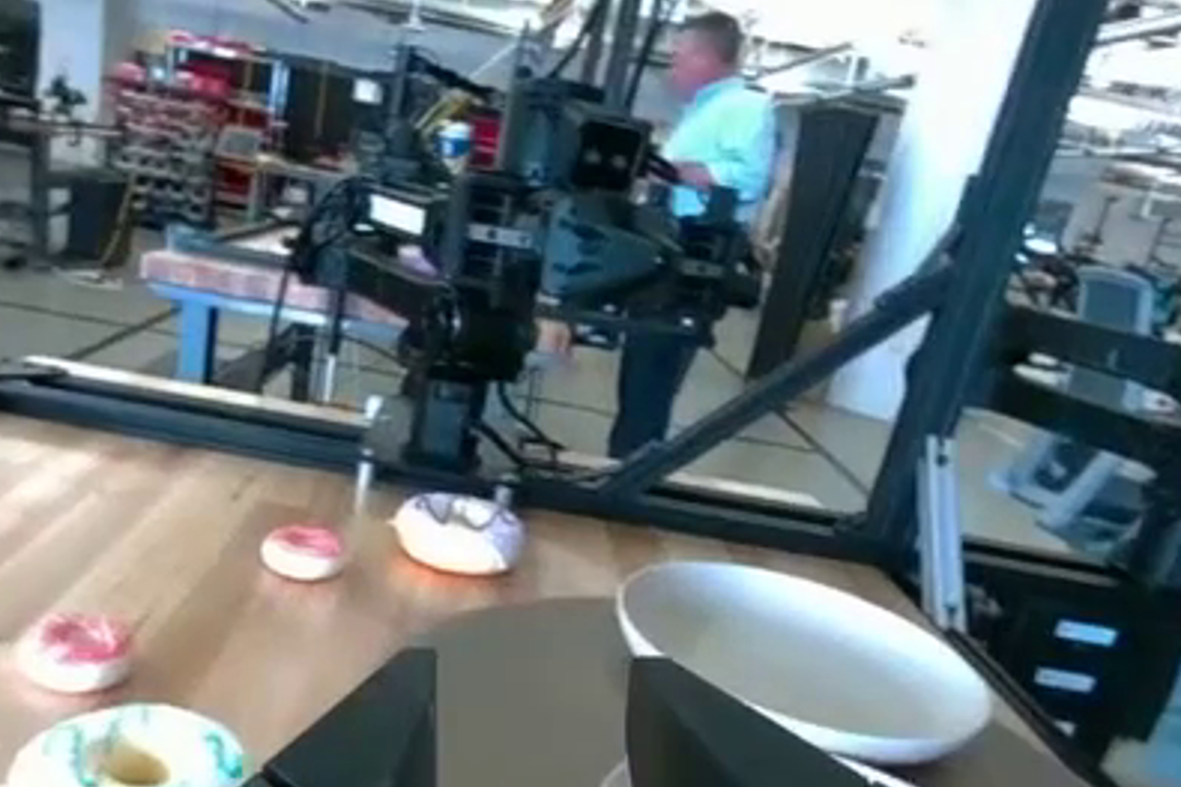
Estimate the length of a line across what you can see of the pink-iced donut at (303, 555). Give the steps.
Physical size ≈ 5.1 cm
Opposite edges: (261, 553), (345, 553)
Apparent size = 345 - 261 = 84 px
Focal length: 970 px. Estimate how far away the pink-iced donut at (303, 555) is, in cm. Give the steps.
Depth = focal length · physical size / apparent size = 970 · 5.1 / 84 = 58.9 cm
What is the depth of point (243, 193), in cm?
467.5
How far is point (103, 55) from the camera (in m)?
4.515
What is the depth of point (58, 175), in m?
4.749
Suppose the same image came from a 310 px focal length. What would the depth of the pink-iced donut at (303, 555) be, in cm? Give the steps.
Depth = focal length · physical size / apparent size = 310 · 5.1 / 84 = 18.8 cm
